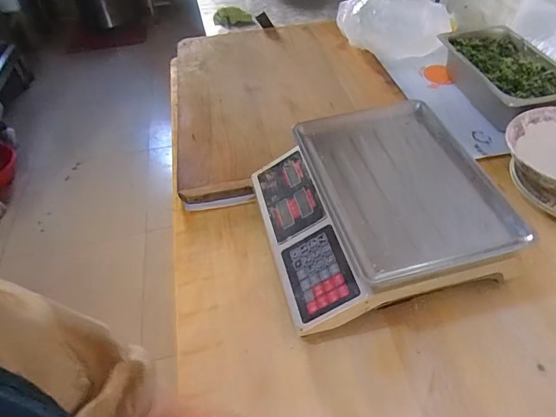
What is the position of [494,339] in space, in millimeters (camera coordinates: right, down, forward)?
(274, 166, 548)

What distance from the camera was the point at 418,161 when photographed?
65.8 cm

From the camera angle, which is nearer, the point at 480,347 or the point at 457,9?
the point at 480,347

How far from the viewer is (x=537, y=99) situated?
2.453ft

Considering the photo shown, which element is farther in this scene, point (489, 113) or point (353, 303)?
point (489, 113)

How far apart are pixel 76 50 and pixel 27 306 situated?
2401mm

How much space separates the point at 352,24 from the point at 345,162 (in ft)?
1.645

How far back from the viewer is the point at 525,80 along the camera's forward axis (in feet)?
2.750

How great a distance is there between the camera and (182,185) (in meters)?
0.783

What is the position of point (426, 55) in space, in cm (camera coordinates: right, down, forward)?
(35.5, -36.7, 101.7)

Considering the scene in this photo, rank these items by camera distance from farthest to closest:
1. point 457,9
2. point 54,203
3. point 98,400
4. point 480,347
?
point 54,203, point 457,9, point 480,347, point 98,400

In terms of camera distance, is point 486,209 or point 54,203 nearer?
point 486,209

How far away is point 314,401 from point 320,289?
5.32 inches

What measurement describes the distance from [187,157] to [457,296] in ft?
1.830

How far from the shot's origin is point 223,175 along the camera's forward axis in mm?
796

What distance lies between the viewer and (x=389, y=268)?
0.523 m

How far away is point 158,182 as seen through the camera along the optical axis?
1909mm

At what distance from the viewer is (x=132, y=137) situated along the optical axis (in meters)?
2.029

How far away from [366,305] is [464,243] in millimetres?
147

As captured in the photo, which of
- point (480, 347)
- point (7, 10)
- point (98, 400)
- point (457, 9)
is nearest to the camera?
point (98, 400)

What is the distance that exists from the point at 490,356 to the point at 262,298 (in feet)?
1.007

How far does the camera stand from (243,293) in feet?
2.132

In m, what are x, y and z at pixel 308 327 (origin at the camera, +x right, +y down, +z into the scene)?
(0.039, 0.151, 0.558)
